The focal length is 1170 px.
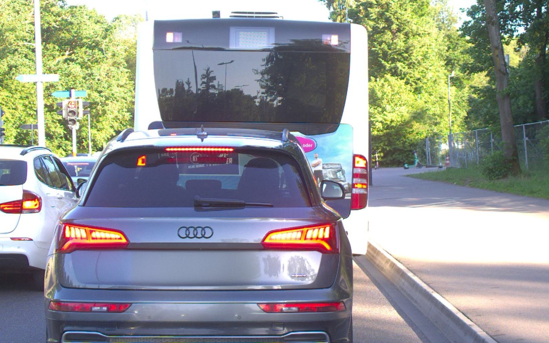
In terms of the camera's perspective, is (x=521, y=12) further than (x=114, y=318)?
Yes

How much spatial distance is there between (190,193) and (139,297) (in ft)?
2.11

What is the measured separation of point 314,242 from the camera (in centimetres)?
674

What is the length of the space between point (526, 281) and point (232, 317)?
580cm

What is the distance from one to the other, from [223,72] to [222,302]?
6.06 m

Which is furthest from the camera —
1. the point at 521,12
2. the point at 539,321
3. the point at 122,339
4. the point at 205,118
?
the point at 521,12

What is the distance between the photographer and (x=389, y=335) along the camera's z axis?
9681 mm

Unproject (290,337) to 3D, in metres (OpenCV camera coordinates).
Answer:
(0.09, 0.92, 6.54)

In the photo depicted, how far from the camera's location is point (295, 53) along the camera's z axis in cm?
1234

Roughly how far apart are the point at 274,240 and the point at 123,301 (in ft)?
2.99

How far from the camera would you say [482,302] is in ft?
33.9

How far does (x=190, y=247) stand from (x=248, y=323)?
533 millimetres

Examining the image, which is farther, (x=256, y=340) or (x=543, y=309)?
(x=543, y=309)

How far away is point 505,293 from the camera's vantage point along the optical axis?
10.9 metres

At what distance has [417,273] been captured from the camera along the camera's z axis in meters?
12.8

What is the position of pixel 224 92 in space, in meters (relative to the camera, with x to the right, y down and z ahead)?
(-0.53, -0.83, 12.32)

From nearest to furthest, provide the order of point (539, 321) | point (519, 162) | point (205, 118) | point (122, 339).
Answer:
point (122, 339) < point (539, 321) < point (205, 118) < point (519, 162)

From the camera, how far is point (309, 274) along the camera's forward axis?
261 inches

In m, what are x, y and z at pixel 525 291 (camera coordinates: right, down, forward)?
(2.32, 1.10, 10.81)

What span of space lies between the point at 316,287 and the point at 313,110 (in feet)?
19.3

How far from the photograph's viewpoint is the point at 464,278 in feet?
39.7

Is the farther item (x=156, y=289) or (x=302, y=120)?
(x=302, y=120)

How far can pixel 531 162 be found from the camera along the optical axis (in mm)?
46113
